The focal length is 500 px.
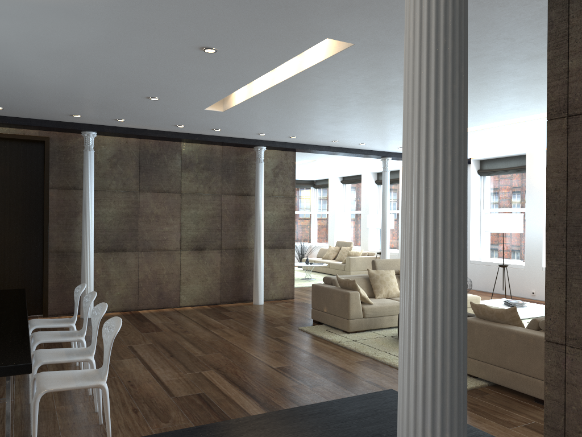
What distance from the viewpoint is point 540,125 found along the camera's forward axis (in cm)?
746

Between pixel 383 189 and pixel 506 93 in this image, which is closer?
pixel 506 93

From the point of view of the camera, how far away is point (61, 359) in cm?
396

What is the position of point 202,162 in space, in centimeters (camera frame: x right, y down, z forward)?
(-159, -100, 902)

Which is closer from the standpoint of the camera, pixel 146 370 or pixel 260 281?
pixel 146 370

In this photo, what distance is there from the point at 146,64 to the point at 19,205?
447 centimetres

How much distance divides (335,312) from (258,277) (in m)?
2.45

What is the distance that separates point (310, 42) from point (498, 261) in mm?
8865

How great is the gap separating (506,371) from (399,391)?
3.83 metres

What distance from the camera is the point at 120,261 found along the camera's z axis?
8.37m

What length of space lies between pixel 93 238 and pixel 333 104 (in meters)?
4.36

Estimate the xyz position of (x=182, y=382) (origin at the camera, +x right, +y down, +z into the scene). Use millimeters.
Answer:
(-1032, 1563, 4804)

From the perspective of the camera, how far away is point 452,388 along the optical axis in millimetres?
1240

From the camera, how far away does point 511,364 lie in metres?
4.57

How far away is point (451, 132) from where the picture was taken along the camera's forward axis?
1.24 metres

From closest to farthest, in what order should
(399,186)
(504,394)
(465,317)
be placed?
(465,317) → (504,394) → (399,186)

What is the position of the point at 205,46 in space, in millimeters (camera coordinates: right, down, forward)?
(-712, -1431, 4194)

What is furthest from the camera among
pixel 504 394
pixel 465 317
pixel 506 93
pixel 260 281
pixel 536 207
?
pixel 536 207

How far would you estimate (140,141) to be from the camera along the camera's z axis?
851 cm

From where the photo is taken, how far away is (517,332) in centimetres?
453

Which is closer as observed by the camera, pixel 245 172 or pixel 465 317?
pixel 465 317

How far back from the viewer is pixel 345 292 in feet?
22.7

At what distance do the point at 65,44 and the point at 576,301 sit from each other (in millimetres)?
4120
